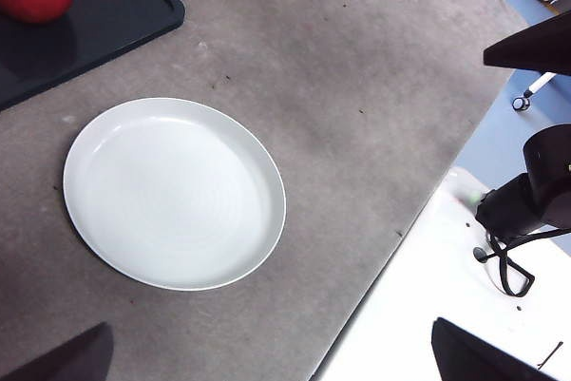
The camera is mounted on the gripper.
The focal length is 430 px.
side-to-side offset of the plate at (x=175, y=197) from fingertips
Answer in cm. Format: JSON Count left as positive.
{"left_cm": 8.8}
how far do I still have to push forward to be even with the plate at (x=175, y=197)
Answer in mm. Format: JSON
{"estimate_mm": 259}
